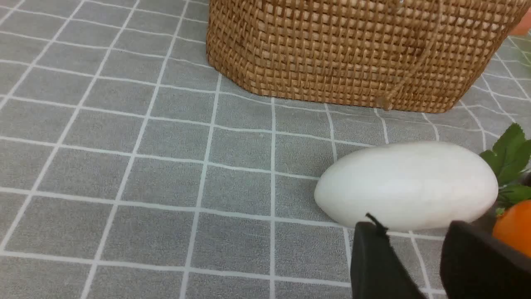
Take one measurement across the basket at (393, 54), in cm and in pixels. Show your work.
Actual size ≈ 23.0 cm
Edge pixels: (207, 56), (491, 56)
Apparent size = 491 - 207 = 284 px
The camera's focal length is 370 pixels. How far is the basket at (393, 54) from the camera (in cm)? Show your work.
Distance = focal length × actual size / apparent size = 370 × 23.0 / 284 = 30.0 cm
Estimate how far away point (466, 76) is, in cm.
31.2
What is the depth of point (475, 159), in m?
0.226
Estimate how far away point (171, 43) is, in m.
0.336
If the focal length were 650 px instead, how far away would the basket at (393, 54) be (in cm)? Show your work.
Distance = focal length × actual size / apparent size = 650 × 23.0 / 284 = 52.6 cm
